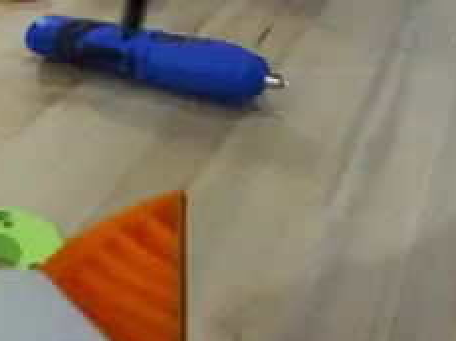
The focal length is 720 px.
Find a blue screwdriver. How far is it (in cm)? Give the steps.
Position in the image: (211, 70)
Edge pixels: (26, 33), (287, 85)
Apparent span = sqrt((287 - 26)^2 + (85 - 33)^2) = 266 px
Real span: about 21.9 cm
Depth = focal length * real span / apparent span = 720 * 21.9 / 266 = 59.3 cm
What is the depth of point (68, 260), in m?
0.164
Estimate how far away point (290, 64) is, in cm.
63.6
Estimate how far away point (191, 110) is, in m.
0.563
